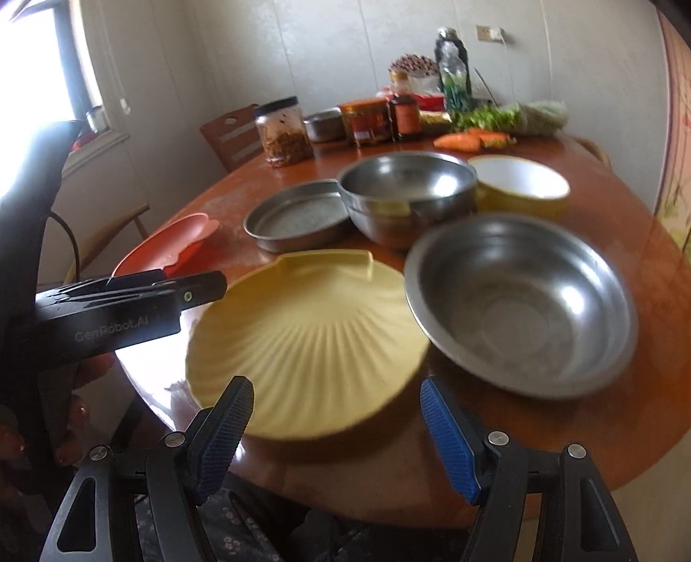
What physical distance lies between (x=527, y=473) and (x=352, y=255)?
180 mm

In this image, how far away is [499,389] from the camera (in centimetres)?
13.7

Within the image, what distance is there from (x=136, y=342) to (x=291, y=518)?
1.111ft

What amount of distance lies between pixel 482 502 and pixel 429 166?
265 mm

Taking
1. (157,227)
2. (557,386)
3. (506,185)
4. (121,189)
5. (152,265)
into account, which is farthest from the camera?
(157,227)

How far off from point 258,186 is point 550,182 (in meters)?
0.452

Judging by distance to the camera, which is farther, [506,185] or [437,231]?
[506,185]

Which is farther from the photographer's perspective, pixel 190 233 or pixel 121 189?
pixel 121 189

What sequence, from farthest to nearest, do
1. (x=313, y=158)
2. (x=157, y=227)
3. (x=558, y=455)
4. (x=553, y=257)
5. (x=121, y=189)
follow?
(x=157, y=227) → (x=121, y=189) → (x=313, y=158) → (x=553, y=257) → (x=558, y=455)

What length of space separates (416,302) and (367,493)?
0.319ft

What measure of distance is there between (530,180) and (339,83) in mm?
1202

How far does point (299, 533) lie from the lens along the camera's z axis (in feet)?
0.828

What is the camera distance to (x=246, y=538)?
18.6 cm

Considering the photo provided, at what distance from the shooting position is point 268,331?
7.81 inches

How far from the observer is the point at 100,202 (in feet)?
2.593

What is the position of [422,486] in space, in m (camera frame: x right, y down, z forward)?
(0.037, 0.095, 0.108)

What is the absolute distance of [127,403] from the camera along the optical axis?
92.8cm

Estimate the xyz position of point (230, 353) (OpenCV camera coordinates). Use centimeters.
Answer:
(-7.9, 4.9, 18.2)

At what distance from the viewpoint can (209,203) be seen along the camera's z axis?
483mm

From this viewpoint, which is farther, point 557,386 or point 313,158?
point 313,158

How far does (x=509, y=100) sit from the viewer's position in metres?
0.916

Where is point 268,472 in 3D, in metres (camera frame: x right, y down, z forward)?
(-0.040, 0.100, 0.124)

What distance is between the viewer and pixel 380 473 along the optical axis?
11.7 cm
